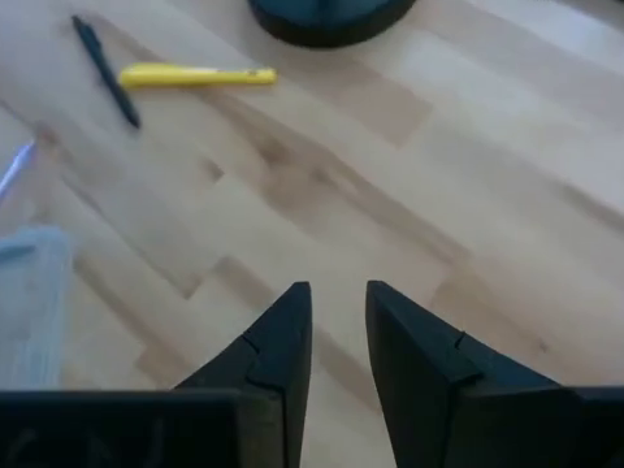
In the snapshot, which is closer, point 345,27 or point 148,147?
point 345,27

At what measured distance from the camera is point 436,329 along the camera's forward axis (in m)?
0.08

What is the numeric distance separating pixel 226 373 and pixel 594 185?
29.4cm

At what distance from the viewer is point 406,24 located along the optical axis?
0.33m

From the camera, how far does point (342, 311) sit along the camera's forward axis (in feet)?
0.92

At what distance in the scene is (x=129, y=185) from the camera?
33.4cm

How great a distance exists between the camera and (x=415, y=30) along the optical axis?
0.33 metres

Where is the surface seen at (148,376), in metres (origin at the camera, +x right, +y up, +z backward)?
(-0.113, -0.098, -0.289)

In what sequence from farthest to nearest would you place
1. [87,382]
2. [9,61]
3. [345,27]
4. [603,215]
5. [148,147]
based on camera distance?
[9,61], [148,147], [345,27], [87,382], [603,215]

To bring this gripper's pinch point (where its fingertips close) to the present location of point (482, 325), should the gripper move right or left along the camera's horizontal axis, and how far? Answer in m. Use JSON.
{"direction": "right", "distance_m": 0.097}

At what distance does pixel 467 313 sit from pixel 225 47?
283mm

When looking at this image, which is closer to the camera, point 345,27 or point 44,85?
point 345,27

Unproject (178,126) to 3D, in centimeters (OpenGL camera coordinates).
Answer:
(-10.8, 8.7, -34.1)

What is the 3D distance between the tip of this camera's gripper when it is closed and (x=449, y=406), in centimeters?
4.8

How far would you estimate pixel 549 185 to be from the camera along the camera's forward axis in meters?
0.28

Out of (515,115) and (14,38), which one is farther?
(14,38)

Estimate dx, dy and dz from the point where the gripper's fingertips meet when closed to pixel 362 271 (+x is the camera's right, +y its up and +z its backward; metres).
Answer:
(0.024, -0.007, -0.175)

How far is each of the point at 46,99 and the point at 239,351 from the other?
40.5cm

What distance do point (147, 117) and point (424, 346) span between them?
338 mm

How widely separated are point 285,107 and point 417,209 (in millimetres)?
130

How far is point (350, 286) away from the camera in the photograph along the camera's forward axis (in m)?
0.28

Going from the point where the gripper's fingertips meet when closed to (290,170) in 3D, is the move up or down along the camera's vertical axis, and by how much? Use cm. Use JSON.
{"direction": "up", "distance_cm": 6.5}

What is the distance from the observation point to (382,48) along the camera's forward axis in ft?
1.08

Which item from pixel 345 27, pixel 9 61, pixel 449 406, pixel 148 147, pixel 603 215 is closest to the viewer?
pixel 449 406

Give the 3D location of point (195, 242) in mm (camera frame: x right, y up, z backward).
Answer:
(-86, -6, -311)

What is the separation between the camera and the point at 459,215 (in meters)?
0.28

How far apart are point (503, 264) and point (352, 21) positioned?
0.20 meters
